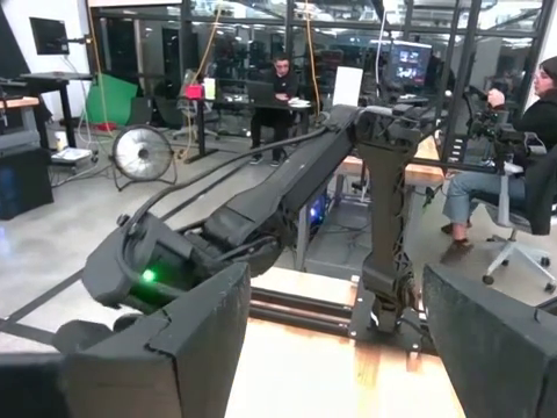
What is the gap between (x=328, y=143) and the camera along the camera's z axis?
1.395 ft

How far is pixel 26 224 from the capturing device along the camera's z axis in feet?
9.878

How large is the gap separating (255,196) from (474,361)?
330mm

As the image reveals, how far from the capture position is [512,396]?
65 millimetres

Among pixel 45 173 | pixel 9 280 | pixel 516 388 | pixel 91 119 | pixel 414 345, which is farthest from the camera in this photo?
pixel 91 119

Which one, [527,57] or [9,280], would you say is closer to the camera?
[9,280]

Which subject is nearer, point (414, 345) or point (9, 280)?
point (414, 345)

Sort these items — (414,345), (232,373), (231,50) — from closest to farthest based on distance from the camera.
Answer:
1. (232,373)
2. (414,345)
3. (231,50)

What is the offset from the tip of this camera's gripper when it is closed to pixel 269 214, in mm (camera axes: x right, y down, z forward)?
(-26, -15, 269)

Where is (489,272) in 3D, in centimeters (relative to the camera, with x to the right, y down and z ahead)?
(143.8, 43.2, 245.7)

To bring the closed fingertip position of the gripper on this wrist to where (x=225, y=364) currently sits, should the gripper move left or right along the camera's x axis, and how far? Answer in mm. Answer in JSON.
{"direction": "left", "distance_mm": 29}

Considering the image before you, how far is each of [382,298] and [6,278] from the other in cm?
247.1

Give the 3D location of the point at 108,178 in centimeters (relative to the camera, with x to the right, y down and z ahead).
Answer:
(-180.0, -32.7, 411.7)

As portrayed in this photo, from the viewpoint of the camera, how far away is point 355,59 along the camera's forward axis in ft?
13.776

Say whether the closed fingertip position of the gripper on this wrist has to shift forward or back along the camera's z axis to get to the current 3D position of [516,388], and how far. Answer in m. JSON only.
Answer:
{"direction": "back", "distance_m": 0.044}

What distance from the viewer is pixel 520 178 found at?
1793 mm

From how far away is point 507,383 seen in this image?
66 millimetres

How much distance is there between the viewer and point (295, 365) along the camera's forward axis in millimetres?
615

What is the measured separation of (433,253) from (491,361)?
291.8 cm

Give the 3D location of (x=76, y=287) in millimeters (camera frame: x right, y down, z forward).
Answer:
(-1178, 458, 2261)

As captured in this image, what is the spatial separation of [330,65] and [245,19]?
120.2 cm

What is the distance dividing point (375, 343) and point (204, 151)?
472.3cm

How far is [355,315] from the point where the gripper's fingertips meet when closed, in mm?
625

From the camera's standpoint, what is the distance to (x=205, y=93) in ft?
14.497

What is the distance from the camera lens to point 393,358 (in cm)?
62.9

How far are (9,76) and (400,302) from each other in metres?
4.163

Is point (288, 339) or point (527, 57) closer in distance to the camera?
point (288, 339)
